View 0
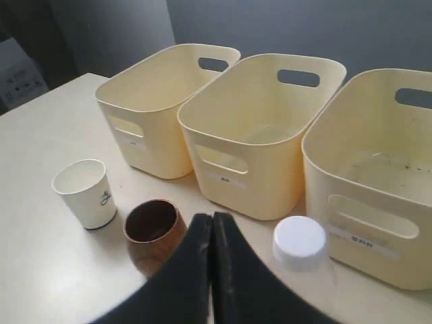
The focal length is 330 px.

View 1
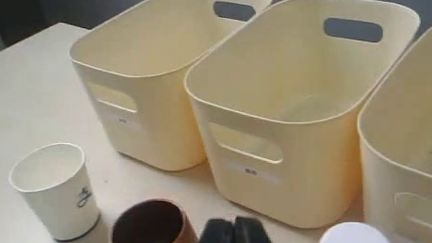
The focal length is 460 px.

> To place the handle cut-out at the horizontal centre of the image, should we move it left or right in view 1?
left
